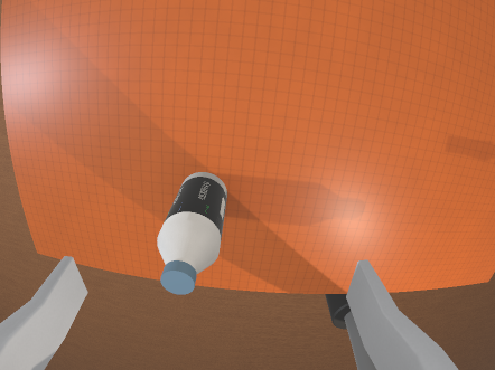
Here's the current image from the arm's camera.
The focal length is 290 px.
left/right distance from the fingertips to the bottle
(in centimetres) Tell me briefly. 3.1 cm left to line up with the bottle.
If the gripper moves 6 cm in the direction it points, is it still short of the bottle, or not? Yes
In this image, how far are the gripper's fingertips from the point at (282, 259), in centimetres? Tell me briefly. 34.6 cm away.
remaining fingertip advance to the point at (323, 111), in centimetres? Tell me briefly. Something like 25.9 cm.
